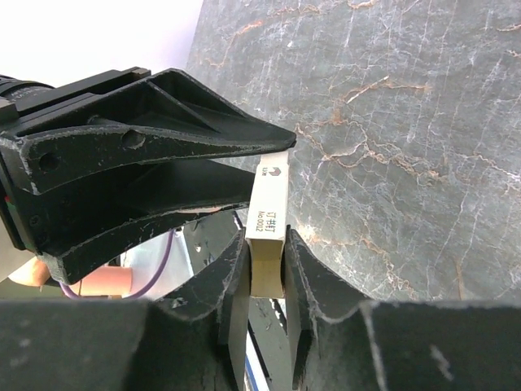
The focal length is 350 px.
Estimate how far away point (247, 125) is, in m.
0.18
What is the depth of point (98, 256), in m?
0.17
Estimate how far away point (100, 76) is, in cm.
17.6
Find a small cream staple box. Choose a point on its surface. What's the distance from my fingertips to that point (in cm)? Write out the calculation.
Where the fingertips would meet: pixel (267, 236), depth ≈ 15.0 cm
Small cream staple box: pixel (266, 220), depth ≈ 13.2 cm
Ahead = object depth − fingertip depth = 13.2 − 15.0 = -1.8 cm
Right of the fingertips ≈ 0.0 cm
Down from the fingertips ≈ -0.8 cm
Straight-line distance = √(ahead² + right² + down²) = √((-1.8)² + 0.0² + (-0.8)²) = 2.0 cm
